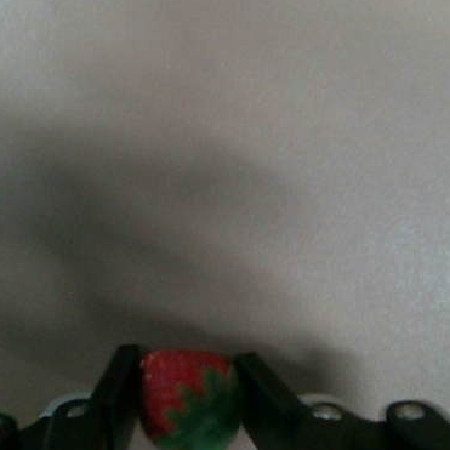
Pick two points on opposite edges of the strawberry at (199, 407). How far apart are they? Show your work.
Actual span ≈ 2.8 cm
Edge pixels: (141, 407), (240, 407)
Span in the image = 240 - 141 = 99 px
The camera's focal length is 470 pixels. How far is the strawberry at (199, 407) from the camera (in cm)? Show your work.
Distance = focal length · actual span / span in the image = 470 · 2.8 / 99 = 13.3 cm
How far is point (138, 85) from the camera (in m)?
0.159
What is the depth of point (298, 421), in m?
0.108
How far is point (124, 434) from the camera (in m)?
0.131
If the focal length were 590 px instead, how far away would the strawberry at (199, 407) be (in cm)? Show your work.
Distance = focal length · actual span / span in the image = 590 · 2.8 / 99 = 16.7 cm
